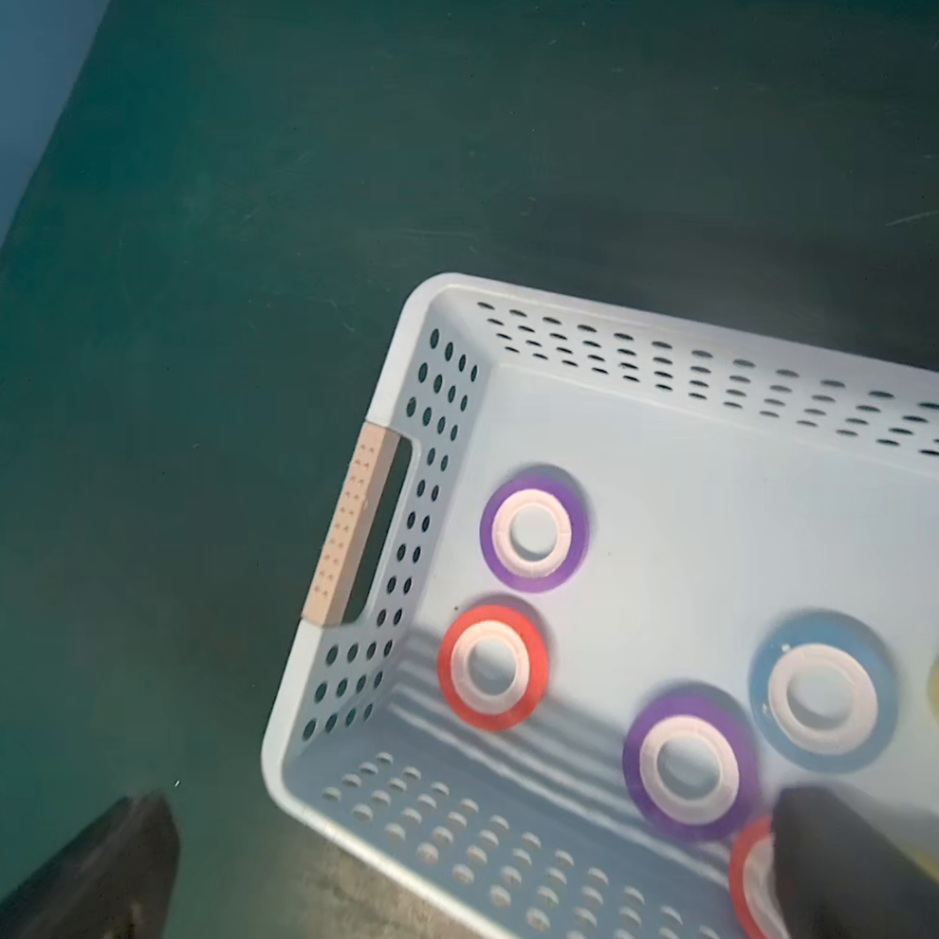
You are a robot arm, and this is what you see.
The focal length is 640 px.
Width of the purple tape roll at x=690, y=717 please.
55 mm
How much distance separates the camera from the purple tape roll at x=690, y=717?
278 mm
